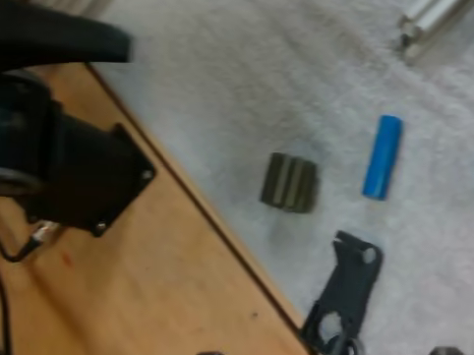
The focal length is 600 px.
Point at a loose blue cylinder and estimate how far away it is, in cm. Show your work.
Position in the image: (383, 155)
Edges: (372, 197), (393, 116)
Size in pixels = √((393 − 372)² + (197 − 116)²) = 84 px
Real size ≈ 6.5 cm
Depth = focal length × real size ÷ size in pixels = 600 × 6.5 ÷ 84 = 46.4 cm
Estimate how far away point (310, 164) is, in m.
0.481
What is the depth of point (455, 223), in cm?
44.2
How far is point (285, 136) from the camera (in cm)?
52.2
